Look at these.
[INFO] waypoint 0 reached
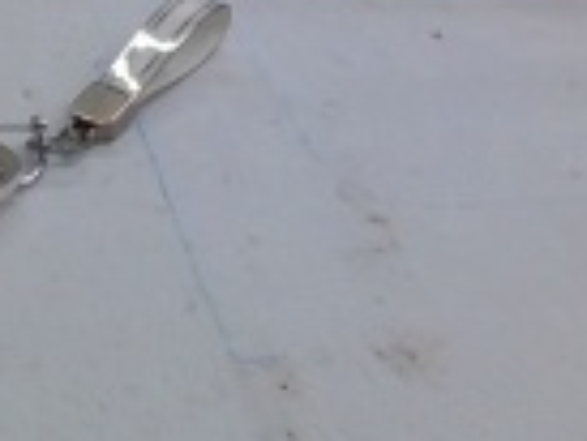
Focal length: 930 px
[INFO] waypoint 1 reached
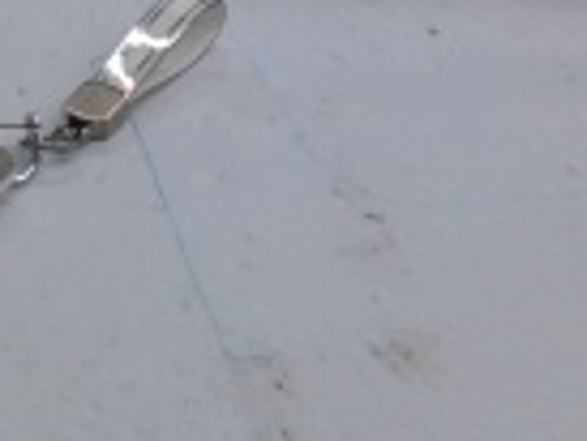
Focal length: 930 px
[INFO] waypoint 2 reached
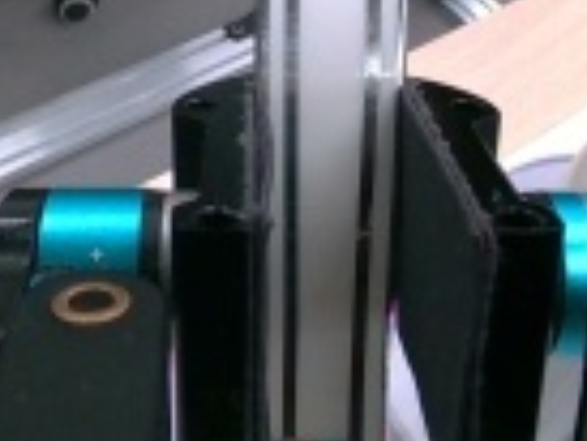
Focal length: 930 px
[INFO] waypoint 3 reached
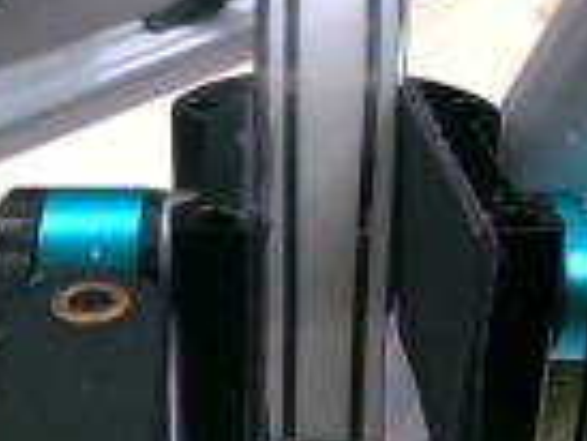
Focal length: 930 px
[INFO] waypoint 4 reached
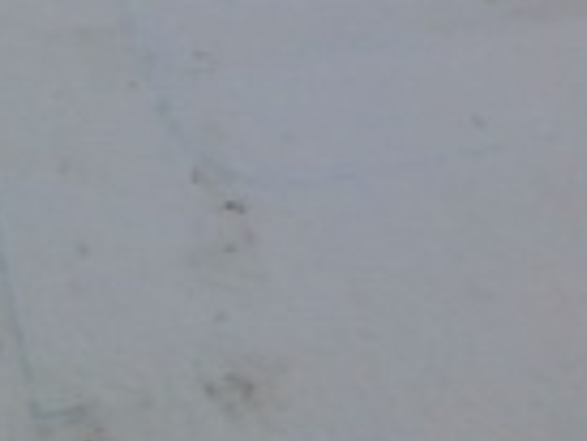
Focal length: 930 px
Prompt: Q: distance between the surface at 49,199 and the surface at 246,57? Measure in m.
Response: 0.084 m

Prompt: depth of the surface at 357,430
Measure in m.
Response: 0.202 m

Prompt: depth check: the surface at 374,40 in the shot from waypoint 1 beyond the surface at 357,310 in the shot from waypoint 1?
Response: Yep

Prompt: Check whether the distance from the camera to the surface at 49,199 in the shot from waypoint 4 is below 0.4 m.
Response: Yep

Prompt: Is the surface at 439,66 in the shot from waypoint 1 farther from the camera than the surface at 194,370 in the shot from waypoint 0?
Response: Yep

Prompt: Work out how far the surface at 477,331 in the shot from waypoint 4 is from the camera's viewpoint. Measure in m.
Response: 0.224 m

